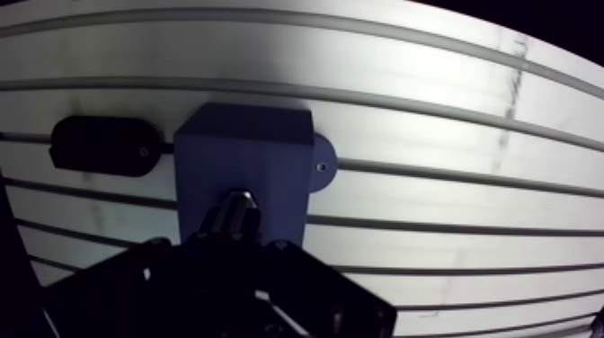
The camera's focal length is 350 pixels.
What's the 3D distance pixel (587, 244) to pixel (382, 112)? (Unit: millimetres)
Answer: 309 mm
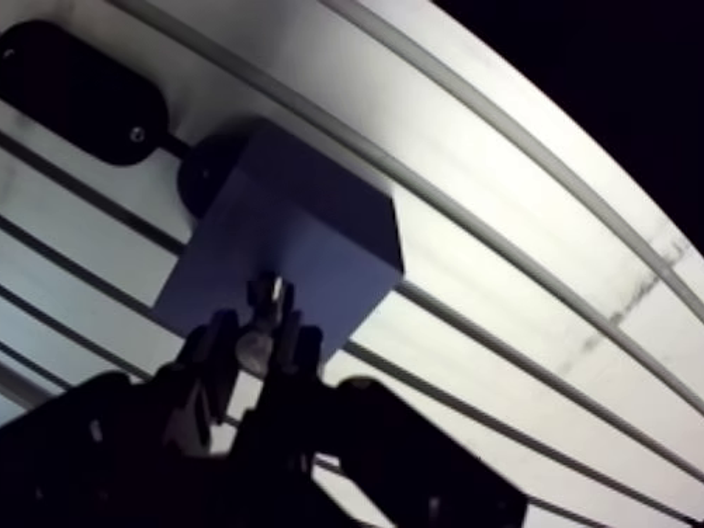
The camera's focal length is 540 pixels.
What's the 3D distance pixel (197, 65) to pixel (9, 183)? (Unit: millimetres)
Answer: 132 mm
